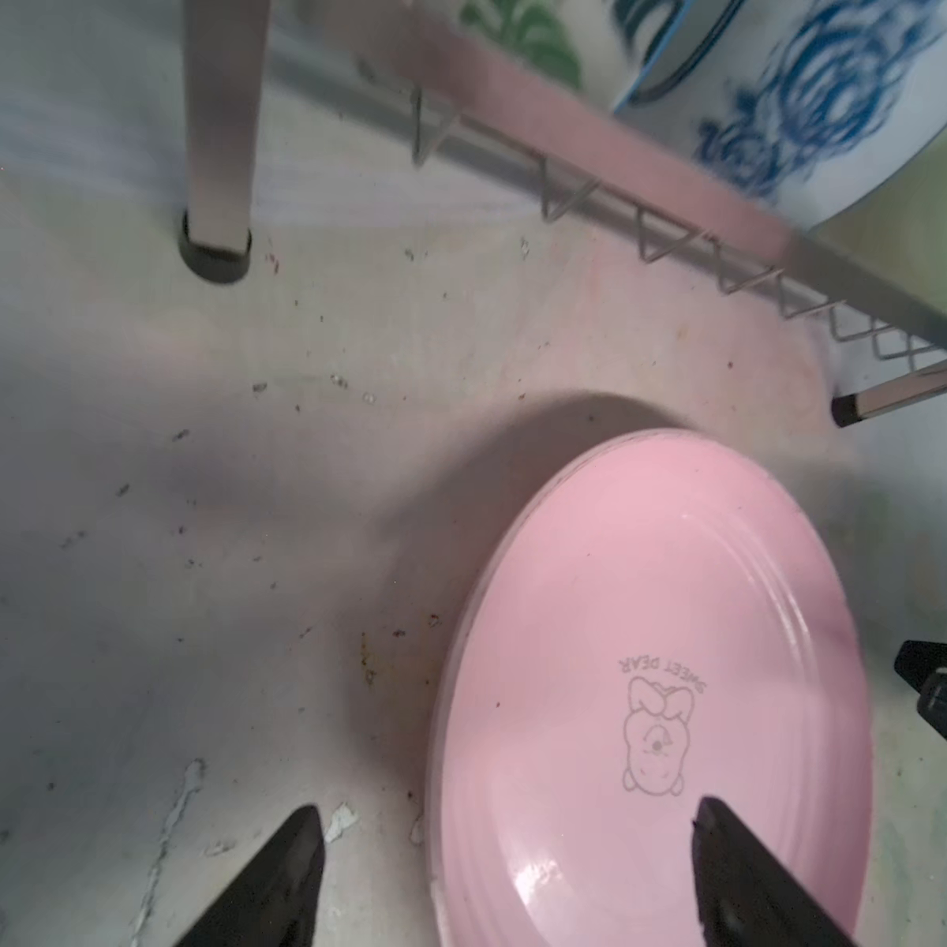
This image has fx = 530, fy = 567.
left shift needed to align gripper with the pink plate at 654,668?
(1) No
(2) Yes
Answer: 1
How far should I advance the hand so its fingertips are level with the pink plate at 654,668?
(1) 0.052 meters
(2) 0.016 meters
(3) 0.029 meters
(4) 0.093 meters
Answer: 4
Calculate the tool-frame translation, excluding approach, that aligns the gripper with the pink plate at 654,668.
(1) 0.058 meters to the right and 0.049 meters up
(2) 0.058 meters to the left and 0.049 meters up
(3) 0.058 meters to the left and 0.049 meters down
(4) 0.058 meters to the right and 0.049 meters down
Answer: 4
